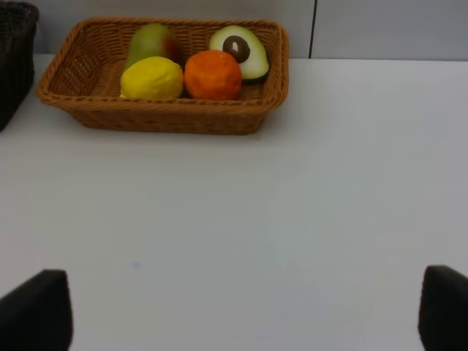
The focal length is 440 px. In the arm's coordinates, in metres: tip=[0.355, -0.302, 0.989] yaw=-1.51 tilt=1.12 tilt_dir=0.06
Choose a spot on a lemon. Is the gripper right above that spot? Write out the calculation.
Lemon: pixel (151, 80)
Spot straight below the gripper: below the picture
Gap right in the picture ≈ -0.099 m
Gap up in the picture ≈ 0.383 m
Picture right, in the arm's axes = (cos(yaw), sin(yaw)) = (cos(-1.51), sin(-1.51)) = (0.061, -0.998)
Picture up, in the arm's axes = (-sin(yaw), cos(yaw)) = (0.998, 0.061)
Move = gap right × picture right + gap up × picture up = -0.099 × (0.061, -0.998) + 0.383 × (0.998, 0.061) = (0.376, 0.122) m
Goal = tip + move = (0.355, -0.302) + (0.376, 0.122) = (0.731, -0.180) m
Length of the move = √(0.376² + 0.122²) = 0.395 m
Lined up (within 0.02 m)? 0.395 ≥ 0.02, so no
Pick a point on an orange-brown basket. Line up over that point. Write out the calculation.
Orange-brown basket: pixel (168, 117)
Spot straight below the gripper: below the picture
Gap right in the picture ≈ -0.080 m
Gap up in the picture ≈ 0.350 m
Picture right, in the arm's axes = (cos(yaw), sin(yaw)) = (cos(-1.51), sin(-1.51)) = (0.061, -0.998)
Picture up, in the arm's axes = (-sin(yaw), cos(yaw)) = (0.998, 0.061)
Move = gap right × picture right + gap up × picture up = -0.080 × (0.061, -0.998) + 0.350 × (0.998, 0.061) = (0.344, 0.101) m
Goal = tip + move = (0.355, -0.302) + (0.344, 0.101) = (0.699, -0.201) m
Length of the move = √(0.344² + 0.101²) = 0.359 m
Already lined up (within 0.02 m)? 0.359 ≥ 0.02, so no
